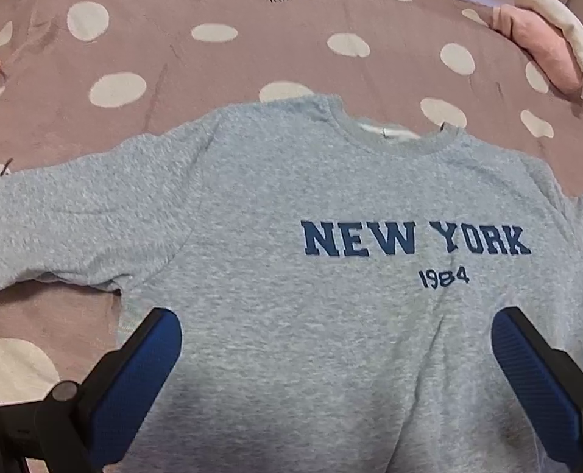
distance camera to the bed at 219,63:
0.421 m.
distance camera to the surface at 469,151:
0.374 m.
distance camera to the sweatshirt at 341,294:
0.252 m.
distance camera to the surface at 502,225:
0.321 m.
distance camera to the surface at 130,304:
0.210 m.
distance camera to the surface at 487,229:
0.315 m.
